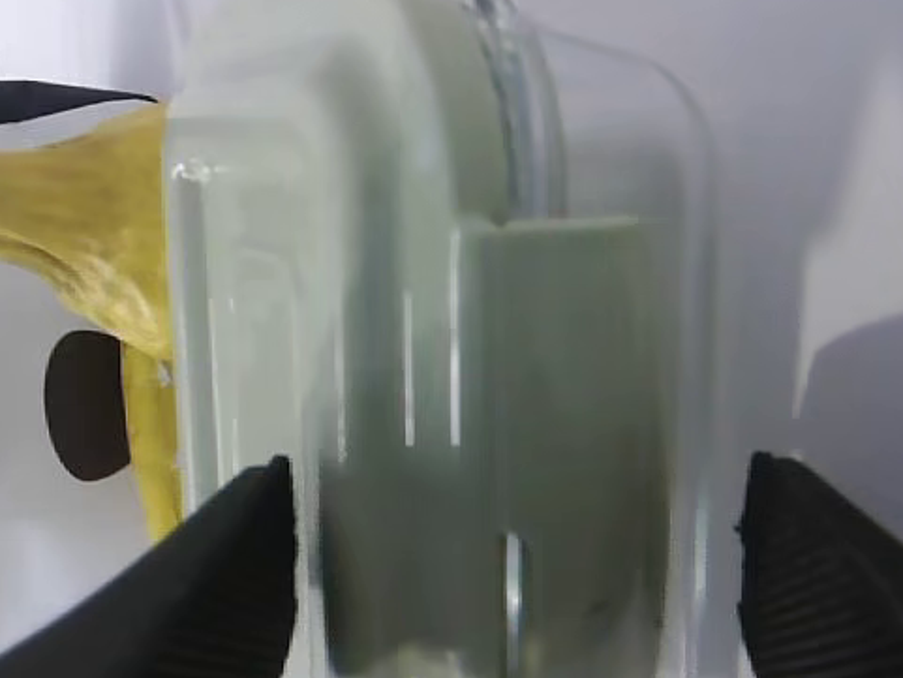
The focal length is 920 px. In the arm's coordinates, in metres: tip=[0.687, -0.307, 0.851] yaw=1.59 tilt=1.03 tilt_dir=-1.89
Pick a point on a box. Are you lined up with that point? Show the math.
Box: pixel (462, 453)
Where the gripper would land if lowered vertically: (513, 517)
Error right in the image ≈ 0.016 m (measured in the arm's xy plane; from this camera angle, the point appears left of the landing spot)
Error up in the image ≈ 0.016 m
Image right, in the arm's axes = (cos(yaw), sin(yaw)) = (cos(1.59), sin(1.59)) = (-0.019, 1.000)
Image up, in the arm's axes = (-sin(yaw), cos(yaw)) = (-1.000, -0.019)
Move = error right * image right + error up * image up = 0.016 * (-0.019, 1.000) + 0.016 * (-1.000, -0.019) = (-0.016, 0.016) m
Target = tip + move = (0.687, -0.307) + (-0.016, 0.016) = (0.671, -0.291) m
Length of the move = sqrt((-0.016)^2 + 0.016^2) = 0.023 m
Lined up (within 0.02 m)? 0.023 >= 0.02, so no
